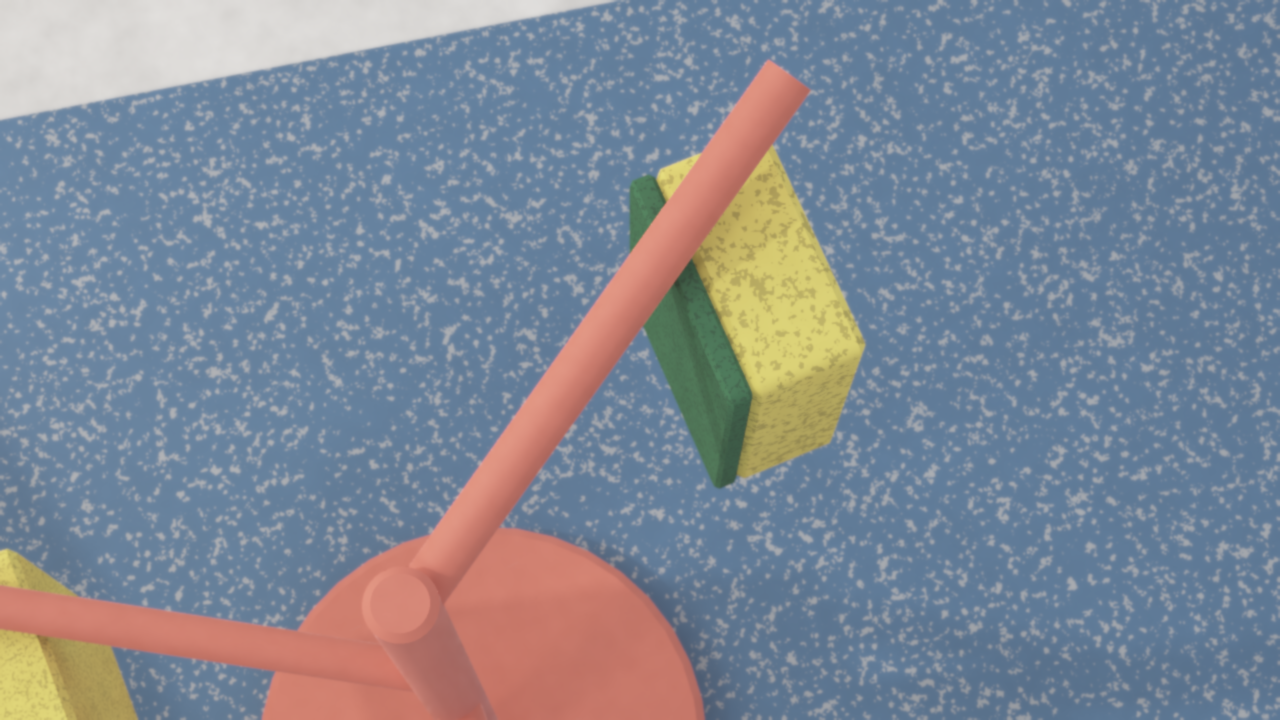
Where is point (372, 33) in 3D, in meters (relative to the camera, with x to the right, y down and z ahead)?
(-0.177, -0.216, 1.537)

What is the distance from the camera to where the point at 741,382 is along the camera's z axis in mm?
513

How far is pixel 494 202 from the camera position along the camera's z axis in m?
0.87

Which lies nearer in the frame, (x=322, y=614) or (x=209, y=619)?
(x=209, y=619)

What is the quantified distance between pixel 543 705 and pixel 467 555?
0.29 metres

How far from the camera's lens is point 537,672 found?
0.81m

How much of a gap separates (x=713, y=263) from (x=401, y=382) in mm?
347

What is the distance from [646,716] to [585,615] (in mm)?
41

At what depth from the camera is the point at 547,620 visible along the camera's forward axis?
2.666ft

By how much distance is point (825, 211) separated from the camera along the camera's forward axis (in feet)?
2.85

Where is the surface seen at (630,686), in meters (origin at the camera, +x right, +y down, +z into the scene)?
(-0.003, 0.114, 0.807)

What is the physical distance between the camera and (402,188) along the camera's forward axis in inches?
34.24

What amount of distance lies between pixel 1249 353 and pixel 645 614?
244mm

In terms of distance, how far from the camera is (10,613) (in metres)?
0.61

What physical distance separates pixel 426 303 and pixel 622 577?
12.8 cm

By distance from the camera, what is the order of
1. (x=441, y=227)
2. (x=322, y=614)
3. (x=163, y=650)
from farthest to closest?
(x=441, y=227)
(x=322, y=614)
(x=163, y=650)

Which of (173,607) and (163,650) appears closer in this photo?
(163,650)

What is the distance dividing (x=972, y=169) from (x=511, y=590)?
0.774ft

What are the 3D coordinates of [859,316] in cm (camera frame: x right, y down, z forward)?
(8.1, -1.6, 85.7)

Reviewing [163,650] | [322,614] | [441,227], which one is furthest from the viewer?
[441,227]

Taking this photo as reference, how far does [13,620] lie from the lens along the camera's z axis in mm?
608

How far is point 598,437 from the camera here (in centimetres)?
84.5
